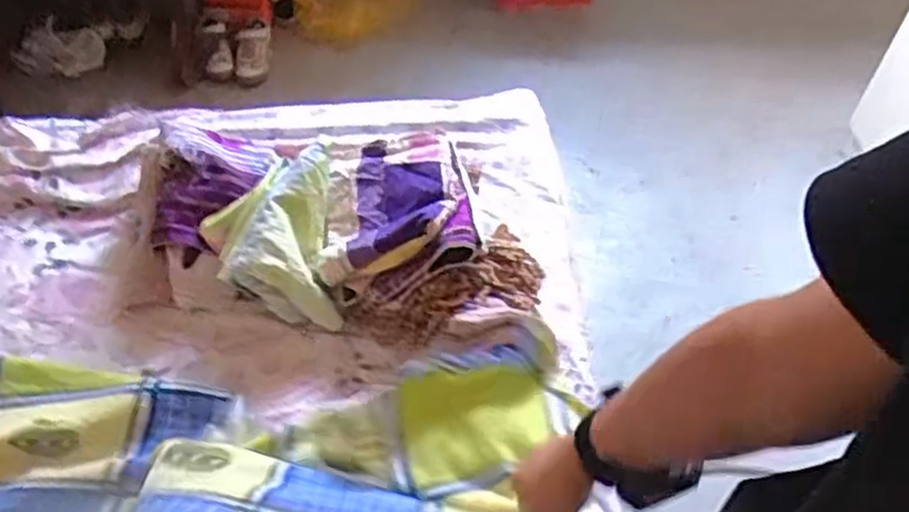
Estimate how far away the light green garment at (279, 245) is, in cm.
104.1
